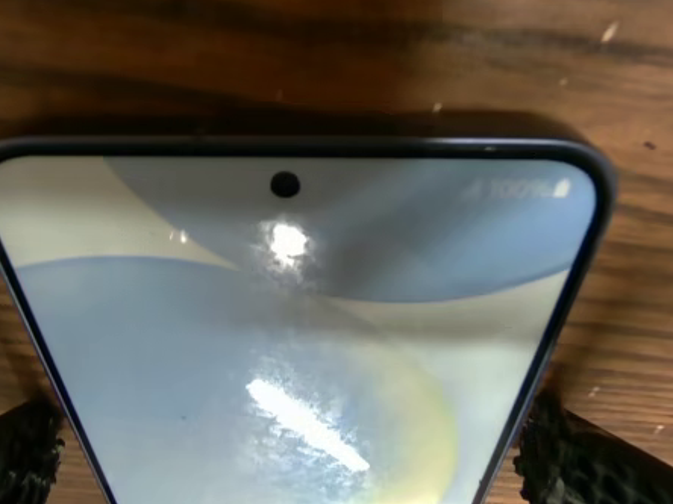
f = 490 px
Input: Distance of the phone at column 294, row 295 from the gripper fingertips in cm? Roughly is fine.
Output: 4
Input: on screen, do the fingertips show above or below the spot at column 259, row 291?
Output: below
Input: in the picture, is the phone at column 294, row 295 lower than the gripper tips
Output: no
